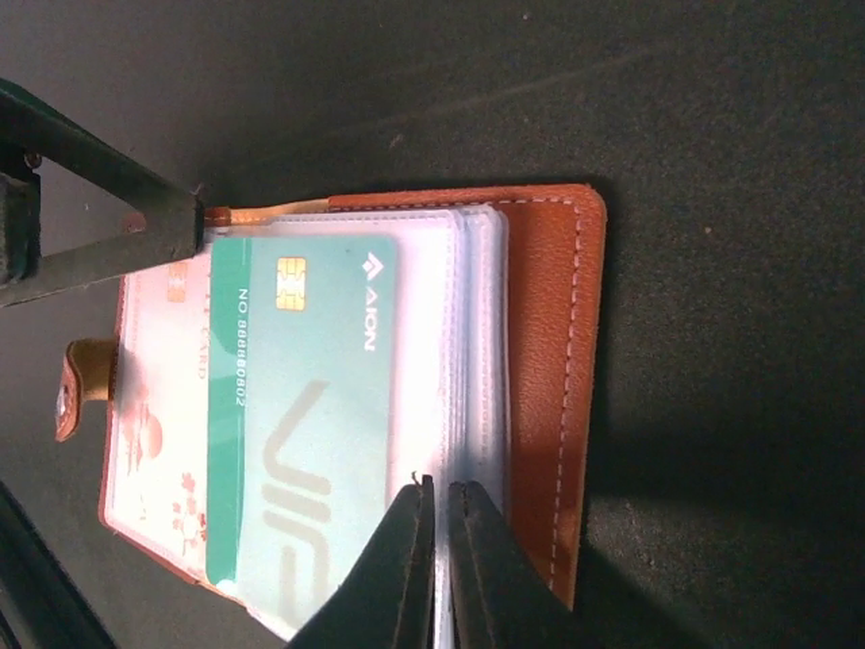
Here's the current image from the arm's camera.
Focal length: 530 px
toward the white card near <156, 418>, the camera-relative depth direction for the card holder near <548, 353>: farther
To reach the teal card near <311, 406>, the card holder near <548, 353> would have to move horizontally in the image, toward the left.
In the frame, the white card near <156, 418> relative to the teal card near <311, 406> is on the left.
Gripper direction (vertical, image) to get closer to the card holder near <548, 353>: up.
